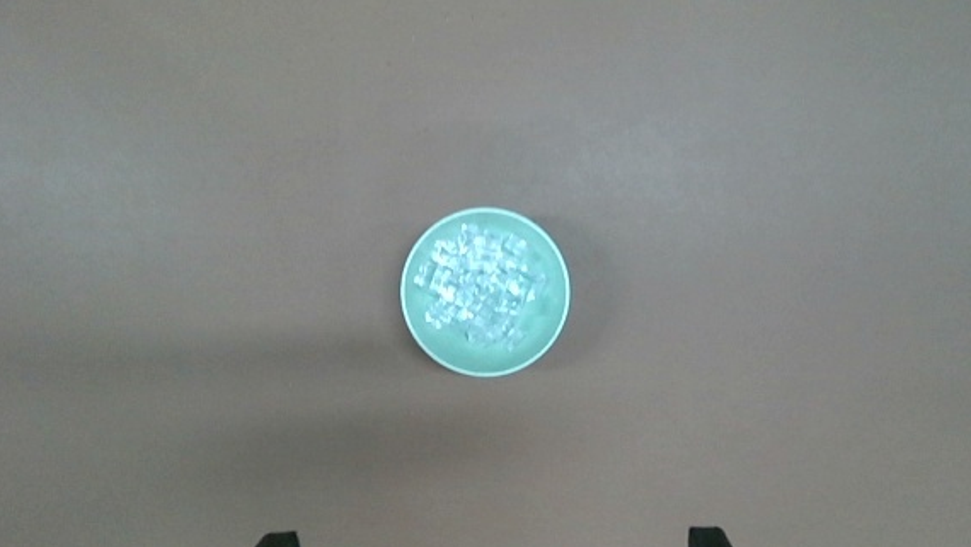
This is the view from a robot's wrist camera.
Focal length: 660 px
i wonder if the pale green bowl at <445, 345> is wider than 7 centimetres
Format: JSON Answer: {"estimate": true}
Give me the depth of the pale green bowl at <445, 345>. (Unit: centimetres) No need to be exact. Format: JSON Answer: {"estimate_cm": 55}
